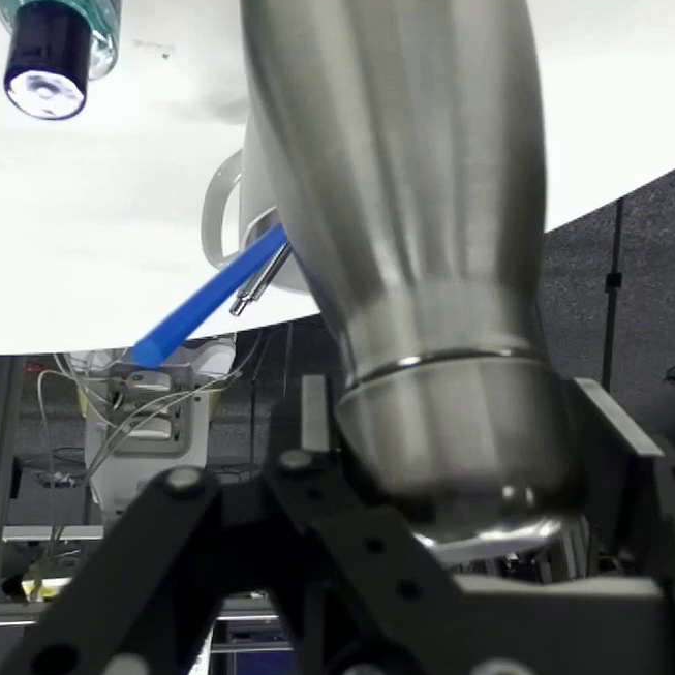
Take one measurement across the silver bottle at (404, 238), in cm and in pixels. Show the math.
Actual span: about 5.2 cm
Edge pixels: (294, 250), (543, 225)
Apparent span = sqrt((543 - 294)^2 + (250 - 225)^2) = 250 px
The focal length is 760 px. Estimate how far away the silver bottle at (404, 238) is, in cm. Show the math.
Distance from the camera = focal length * actual span / apparent span = 760 * 5.2 / 250 = 15.8 cm
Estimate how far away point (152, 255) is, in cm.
57.5
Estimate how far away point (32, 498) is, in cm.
458.7
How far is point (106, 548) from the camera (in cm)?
9.9
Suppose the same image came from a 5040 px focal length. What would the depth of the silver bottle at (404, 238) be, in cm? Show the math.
Distance from the camera = focal length * actual span / apparent span = 5040 * 5.2 / 250 = 104.8 cm
